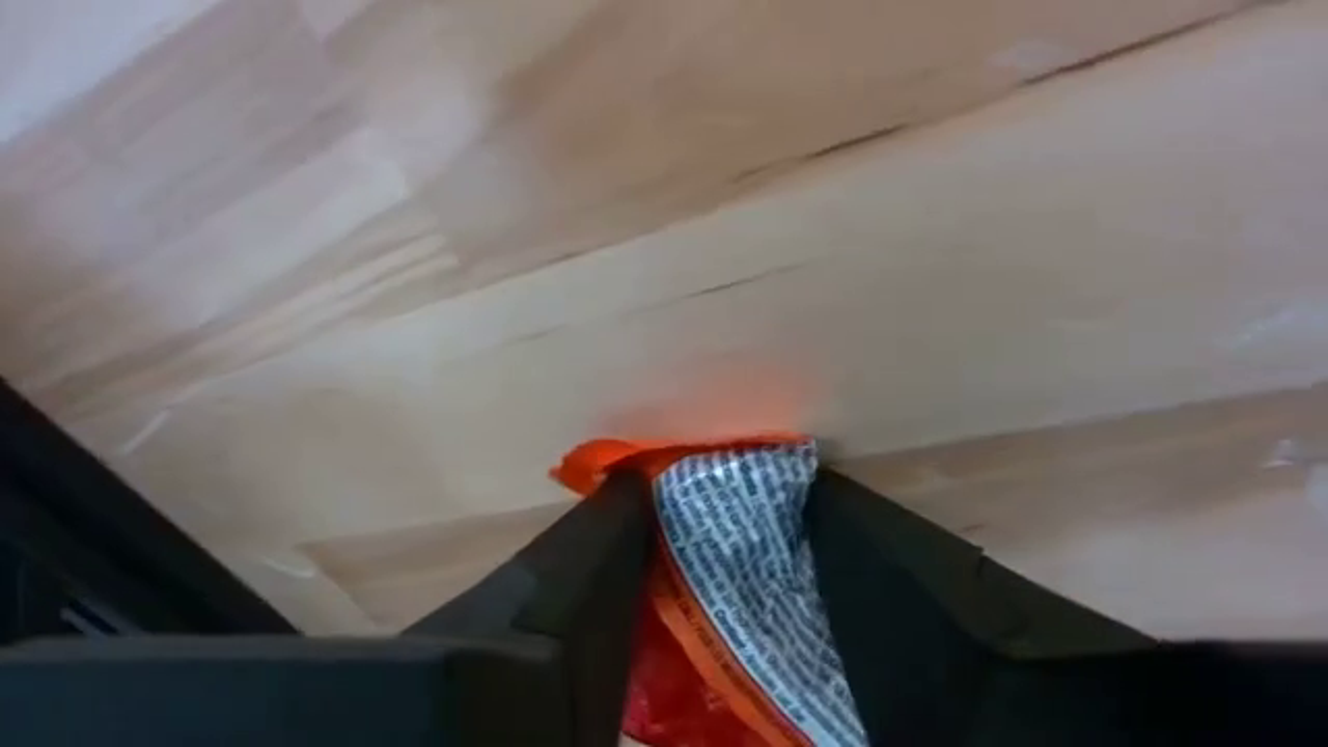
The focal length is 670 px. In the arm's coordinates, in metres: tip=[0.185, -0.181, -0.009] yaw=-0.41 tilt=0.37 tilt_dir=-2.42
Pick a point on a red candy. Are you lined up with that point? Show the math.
Red candy: at (725, 602)
Spot straight below the gripper: (732, 497)
Gap right in the picture ≈ 0.001 m
Gap up in the picture ≈ -0.005 m
Picture right, in the arm's axes = (cos(yaw), sin(yaw)) = (cos(-0.41), sin(-0.41)) = (0.917, -0.399)
Picture up, in the arm's axes = (-sin(yaw), cos(yaw)) = (0.399, 0.917)
Move = gap right × picture right + gap up × picture up = 0.001 × (0.917, -0.399) + (-0.005) × (0.399, 0.917) = (-0.001, -0.005) m
Target = tip + move = (0.185, -0.181) + (-0.001, -0.005) = (0.184, -0.186) m
Length of the move = √((-0.001)² + (-0.005)²) = 0.005 m
Lined up (within 0.02 m)? 0.005 < 0.02, so yes
